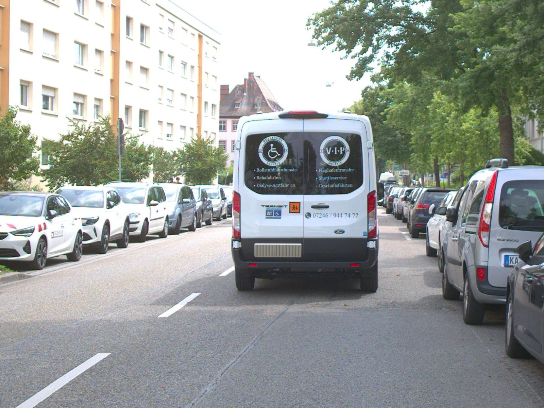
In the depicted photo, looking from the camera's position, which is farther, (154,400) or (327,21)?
(327,21)

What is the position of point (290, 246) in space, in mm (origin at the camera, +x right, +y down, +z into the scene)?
(240, 539, 14944)

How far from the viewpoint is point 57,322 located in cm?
1268

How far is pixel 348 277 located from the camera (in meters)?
16.0

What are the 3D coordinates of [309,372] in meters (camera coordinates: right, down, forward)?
(0.30, 1.32, 9.22)

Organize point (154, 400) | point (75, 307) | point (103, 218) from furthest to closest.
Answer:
1. point (103, 218)
2. point (75, 307)
3. point (154, 400)

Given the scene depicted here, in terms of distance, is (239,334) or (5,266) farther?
(5,266)

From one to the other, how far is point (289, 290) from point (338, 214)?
1961mm

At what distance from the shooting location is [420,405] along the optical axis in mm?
7912

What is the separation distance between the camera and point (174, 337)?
11.4m

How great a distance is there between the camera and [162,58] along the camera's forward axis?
78313mm

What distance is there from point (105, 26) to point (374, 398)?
59129 millimetres

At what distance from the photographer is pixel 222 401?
7923 mm

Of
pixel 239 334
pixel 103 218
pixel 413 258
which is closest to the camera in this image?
pixel 239 334

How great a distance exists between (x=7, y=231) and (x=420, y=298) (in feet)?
29.3

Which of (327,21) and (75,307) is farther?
(327,21)

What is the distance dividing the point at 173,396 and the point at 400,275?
11511 mm

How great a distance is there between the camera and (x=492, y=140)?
61.7 m

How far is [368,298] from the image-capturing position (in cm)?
1551

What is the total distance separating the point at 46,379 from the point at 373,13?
4398 centimetres

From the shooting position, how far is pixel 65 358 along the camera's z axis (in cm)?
1012

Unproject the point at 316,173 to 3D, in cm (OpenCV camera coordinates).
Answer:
(57, -38, 1491)

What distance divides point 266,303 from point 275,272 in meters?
0.50
